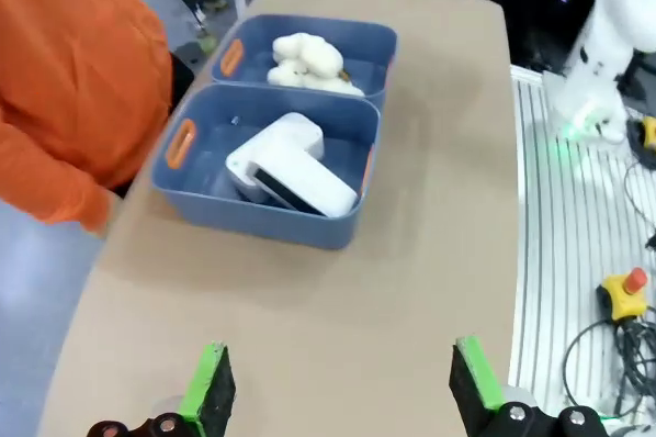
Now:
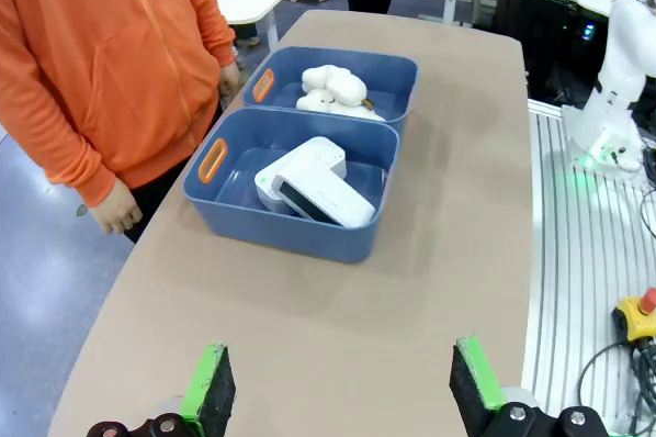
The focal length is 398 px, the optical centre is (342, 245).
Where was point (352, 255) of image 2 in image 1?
[335, 242]
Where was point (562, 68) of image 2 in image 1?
[538, 29]
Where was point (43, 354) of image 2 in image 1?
[21, 341]
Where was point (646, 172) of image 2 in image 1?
[630, 144]
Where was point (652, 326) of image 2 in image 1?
[637, 306]
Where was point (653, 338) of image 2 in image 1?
[637, 317]
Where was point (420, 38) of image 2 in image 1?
[398, 3]
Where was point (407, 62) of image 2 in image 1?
[385, 29]
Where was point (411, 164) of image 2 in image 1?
[392, 139]
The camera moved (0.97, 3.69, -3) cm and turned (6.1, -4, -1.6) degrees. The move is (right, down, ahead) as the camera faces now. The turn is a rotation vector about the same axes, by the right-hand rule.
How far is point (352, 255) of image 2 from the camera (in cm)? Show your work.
In image 1: (335, 242)
Lens distortion: small
Corrected for the turn = (335, 242) rotated by (-6.1, 4, 1.6) degrees = (362, 285)
Disparity in y = 285 - 255 = 30 px
Pixels from centre = 285 - 245 = 40 px
Depth = (focal length · move down - pixels from centre · move ahead) / disparity = (398 · 3.69 - 40 · (-3)) / 30 = (1468.62 - (-120)) / 30 = 1588.62 / 30 = 53.0 cm
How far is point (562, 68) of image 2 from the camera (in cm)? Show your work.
In image 1: (538, 29)
Lens distortion: too large to triangulate
Depth ≈ 232.8 cm
